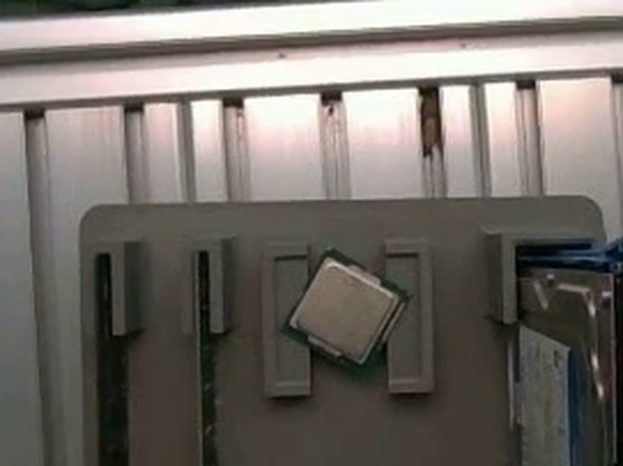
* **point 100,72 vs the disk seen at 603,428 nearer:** the disk seen at 603,428
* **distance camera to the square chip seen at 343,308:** 35.0 centimetres
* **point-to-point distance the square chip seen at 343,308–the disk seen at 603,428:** 14.8 centimetres
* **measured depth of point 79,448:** 37.7 centimetres
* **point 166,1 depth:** 123.7 centimetres
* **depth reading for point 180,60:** 37.8 centimetres
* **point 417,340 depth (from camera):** 35.3 centimetres
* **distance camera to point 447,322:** 35.8 centimetres
